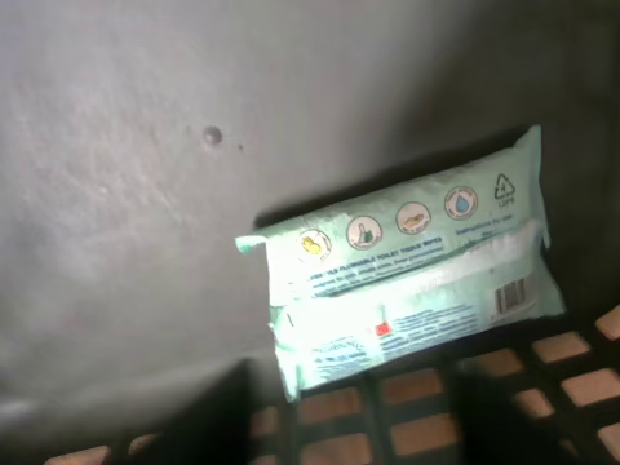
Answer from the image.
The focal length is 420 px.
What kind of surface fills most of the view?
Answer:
It is a smooth, plain grey surface with a few scuffs and small marks.
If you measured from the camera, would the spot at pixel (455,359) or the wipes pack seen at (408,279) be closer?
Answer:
wipes pack seen at (408,279)
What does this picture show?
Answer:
A pale green pack of flushable toilet tissue wipes lies back side up on a plain grey surface, beside a dark grid with openings.
